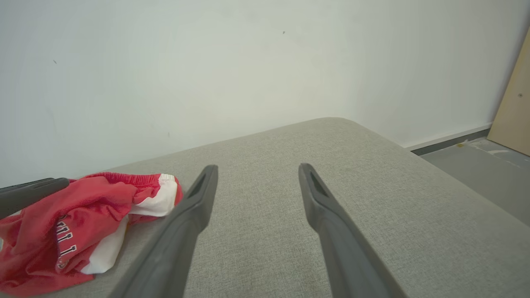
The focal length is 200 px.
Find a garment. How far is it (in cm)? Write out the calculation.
Position in the image: (82, 211)
Edges: (63, 189), (108, 269)
Apparent size = √((108 − 63)² + (269 − 189)²) = 92 px
True size ≈ 9.7 cm
Distance = focal length × true size / apparent size = 200 × 9.7 / 92 = 21.1 cm
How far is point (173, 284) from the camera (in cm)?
6.0
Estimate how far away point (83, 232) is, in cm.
19.1
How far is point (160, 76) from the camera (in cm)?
53.3
